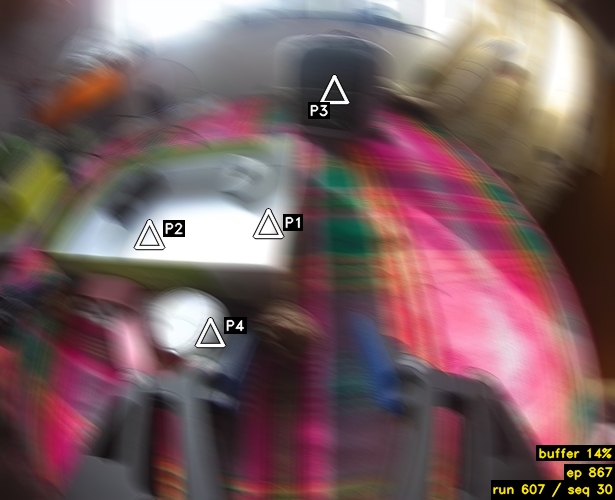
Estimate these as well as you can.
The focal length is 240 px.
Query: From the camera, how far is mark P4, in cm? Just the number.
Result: 9.1
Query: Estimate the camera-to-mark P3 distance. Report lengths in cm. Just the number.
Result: 21.1
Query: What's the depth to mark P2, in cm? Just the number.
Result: 17.1
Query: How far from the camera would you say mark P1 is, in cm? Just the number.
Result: 17.1
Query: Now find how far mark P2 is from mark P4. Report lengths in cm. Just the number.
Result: 13.4
